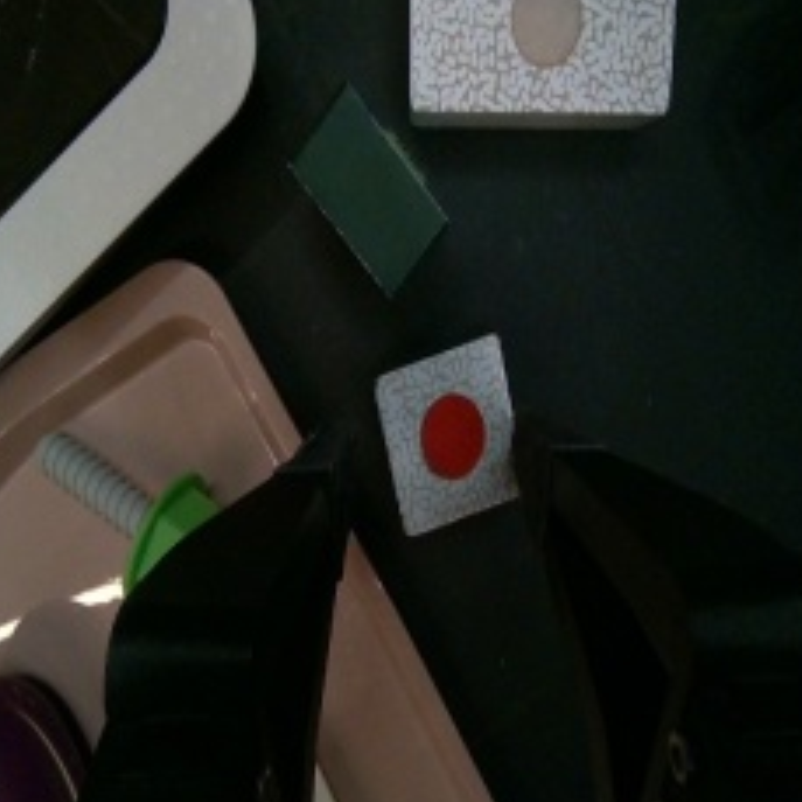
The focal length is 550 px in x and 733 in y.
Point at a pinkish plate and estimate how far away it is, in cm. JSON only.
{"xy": [204, 422], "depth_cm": 16.8}
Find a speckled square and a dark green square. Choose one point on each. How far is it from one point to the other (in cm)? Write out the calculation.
Speckled square: pixel (548, 1), depth ≈ 13.8 cm
Dark green square: pixel (372, 187), depth ≈ 12.7 cm
Offset in the image plane ≈ 5.8 cm
Depth offset = 13.8 - 12.7 = 1.1 cm
Straight-line distance = √(offset in the image plane² + depth offset²) = √(5.8² + 1.1²) = 5.9 cm
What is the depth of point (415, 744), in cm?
18.3
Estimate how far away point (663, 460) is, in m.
0.172
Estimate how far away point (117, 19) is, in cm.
13.0
